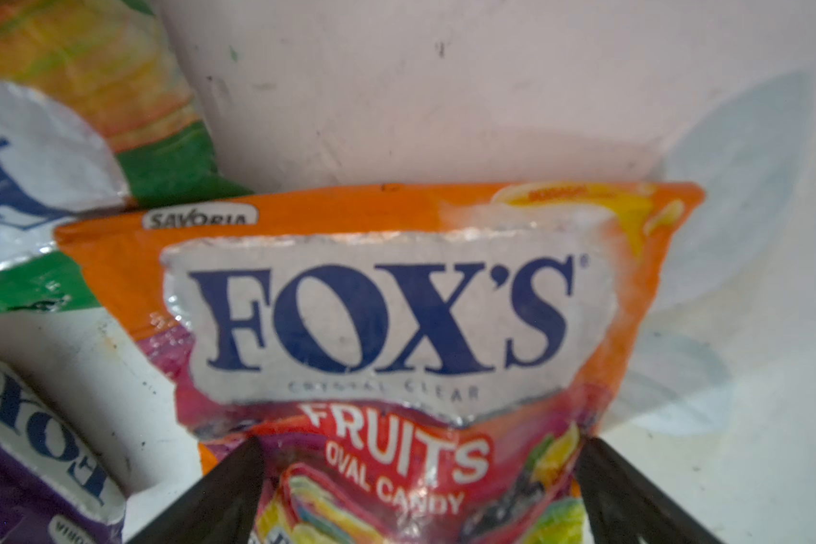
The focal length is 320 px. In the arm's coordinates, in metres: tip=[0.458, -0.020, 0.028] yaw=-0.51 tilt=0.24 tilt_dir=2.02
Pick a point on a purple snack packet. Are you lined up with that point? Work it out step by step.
Purple snack packet: pixel (44, 494)
Going straight down, the gripper lands at: (417, 458)
Offset right in the image ≈ -0.122 m
Offset up in the image ≈ -0.021 m
Image right, in the arm's axes = (cos(yaw), sin(yaw)) = (cos(-0.51), sin(-0.51)) = (0.873, -0.488)
Image up, in the arm's axes = (-sin(yaw), cos(yaw)) = (0.488, 0.873)
Move = offset right × image right + offset up × image up = -0.122 × (0.873, -0.488) + (-0.021) × (0.488, 0.873) = (-0.117, 0.041) m
New position = tip + move = (0.458, -0.020) + (-0.117, 0.041) = (0.341, 0.021) m
Distance to move = √((-0.117)² + 0.041²) = 0.124 m
Lined up (within 0.02 m)? 0.124 ≥ 0.02, so no
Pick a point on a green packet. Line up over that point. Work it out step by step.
Green packet: pixel (89, 137)
Going straight down, the gripper lands at: (417, 458)
Offset right in the image ≈ -0.059 m
Offset up in the image ≈ 0.081 m
Image right, in the arm's axes = (cos(yaw), sin(yaw)) = (cos(-0.51), sin(-0.51)) = (0.873, -0.488)
Image up, in the arm's axes = (-sin(yaw), cos(yaw)) = (0.488, 0.873)
Move = offset right × image right + offset up × image up = -0.059 × (0.873, -0.488) + 0.081 × (0.488, 0.873) = (-0.012, 0.100) m
New position = tip + move = (0.458, -0.020) + (-0.012, 0.100) = (0.446, 0.080) m
Distance to move = √((-0.012)² + 0.100²) = 0.101 m
Lined up before moving (within 0.02 m)? 0.101 ≥ 0.02, so no
